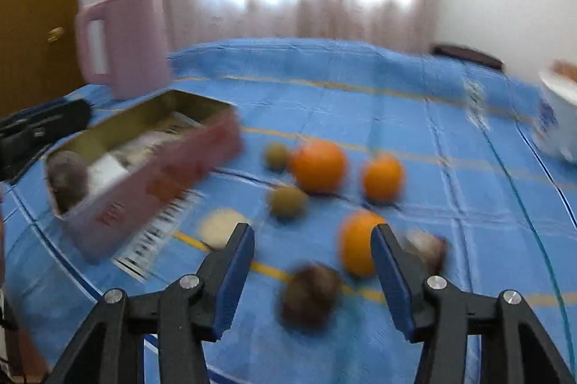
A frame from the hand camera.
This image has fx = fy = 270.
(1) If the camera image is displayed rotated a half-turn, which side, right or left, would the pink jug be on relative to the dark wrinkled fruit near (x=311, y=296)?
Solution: right
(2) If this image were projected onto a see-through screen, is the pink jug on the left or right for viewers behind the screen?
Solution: right
